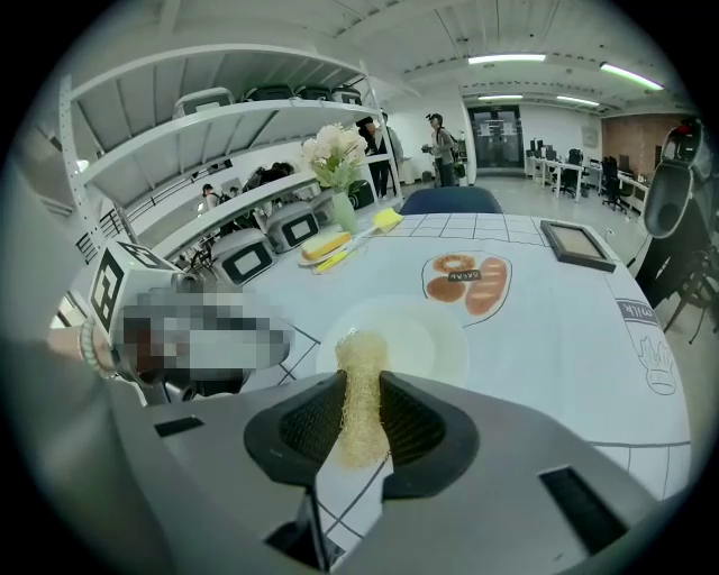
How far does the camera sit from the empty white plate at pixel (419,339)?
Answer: 6.5 inches
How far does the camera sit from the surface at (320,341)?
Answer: 8.1 inches
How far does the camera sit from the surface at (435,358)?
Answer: 5.7 inches
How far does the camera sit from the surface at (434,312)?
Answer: 7.1 inches
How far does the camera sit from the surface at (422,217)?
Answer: 17.6 inches
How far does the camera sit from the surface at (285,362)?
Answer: 7.6 inches
